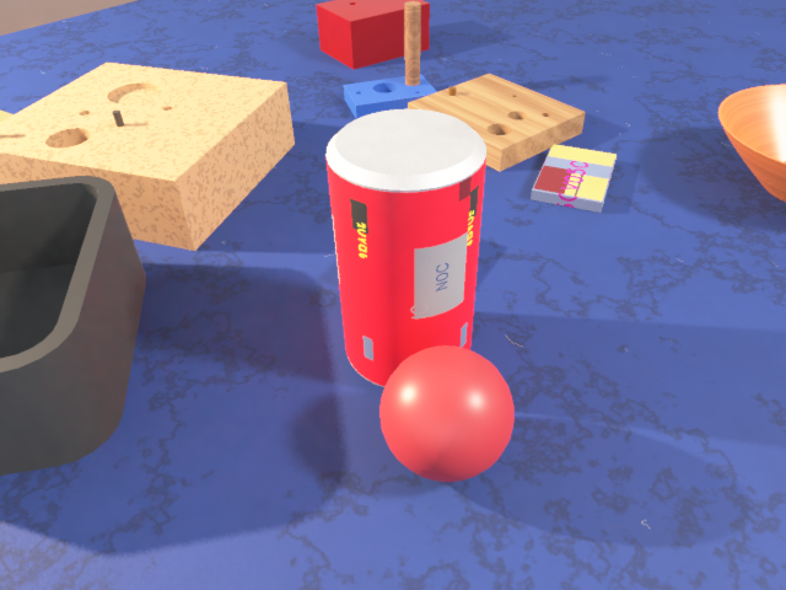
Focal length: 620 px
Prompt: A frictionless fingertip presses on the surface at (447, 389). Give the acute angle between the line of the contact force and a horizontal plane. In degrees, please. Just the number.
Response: 68

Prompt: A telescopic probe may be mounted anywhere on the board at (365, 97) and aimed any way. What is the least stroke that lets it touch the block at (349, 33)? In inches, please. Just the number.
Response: 2.7

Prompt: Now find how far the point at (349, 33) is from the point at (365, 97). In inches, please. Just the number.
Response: 4.3

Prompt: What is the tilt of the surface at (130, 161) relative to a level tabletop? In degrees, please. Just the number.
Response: 0

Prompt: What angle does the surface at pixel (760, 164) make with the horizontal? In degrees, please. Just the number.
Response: 49

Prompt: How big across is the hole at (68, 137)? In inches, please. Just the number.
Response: 1.1

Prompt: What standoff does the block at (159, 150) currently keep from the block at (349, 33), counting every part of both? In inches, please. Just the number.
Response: 6.4

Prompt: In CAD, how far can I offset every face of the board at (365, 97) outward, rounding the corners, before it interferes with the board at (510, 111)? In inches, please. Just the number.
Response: 0.2

